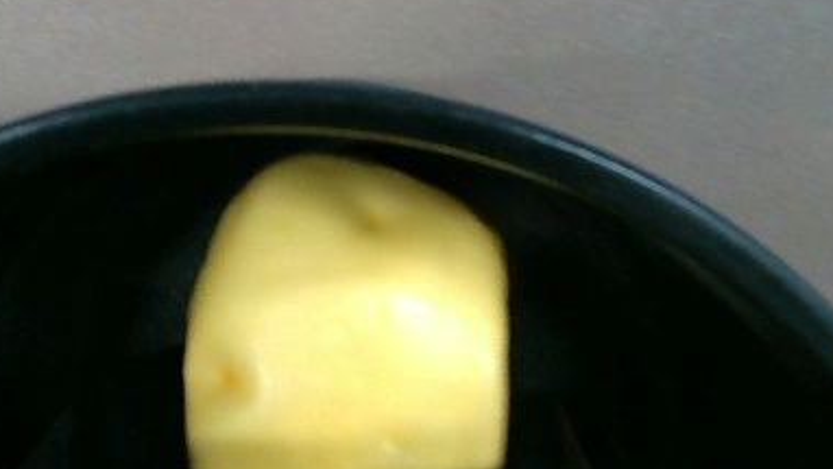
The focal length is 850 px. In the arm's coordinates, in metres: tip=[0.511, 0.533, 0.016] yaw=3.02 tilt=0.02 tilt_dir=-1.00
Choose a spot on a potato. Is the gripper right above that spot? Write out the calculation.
Potato: at (347, 350)
Going straight down, the gripper lands at: (318, 419)
Offset right in the image ~ 0.008 m
Offset up in the image ~ 0.029 m
Image right, in the arm's axes = (cos(yaw), sin(yaw)) = (cos(3.02), sin(3.02)) = (-0.993, 0.121)
Image up, in the arm's axes = (-sin(yaw), cos(yaw)) = (-0.121, -0.993)
Move = offset right * image right + offset up * image up = 0.008 * (-0.993, 0.121) + 0.029 * (-0.121, -0.993) = (-0.011, -0.028) m
Target = tip + move = (0.511, 0.533) + (-0.011, -0.028) = (0.500, 0.505) m
Length of the move = sqrt((-0.011)**2 + (-0.028)**2) = 0.030 m
Lined up (within 0.02 m)? 0.030 >= 0.02, so no
